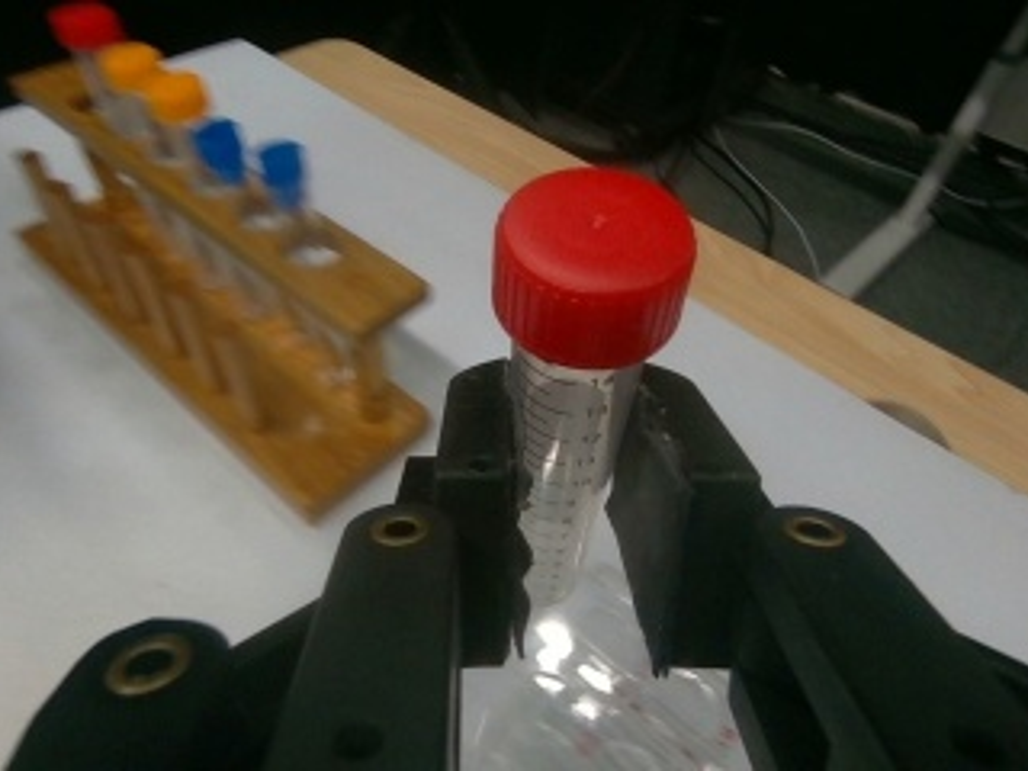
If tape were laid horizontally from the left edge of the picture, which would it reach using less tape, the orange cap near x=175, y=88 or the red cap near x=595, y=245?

the orange cap

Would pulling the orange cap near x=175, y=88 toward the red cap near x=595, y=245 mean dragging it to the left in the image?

no

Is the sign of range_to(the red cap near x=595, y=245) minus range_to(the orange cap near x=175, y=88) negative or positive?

negative

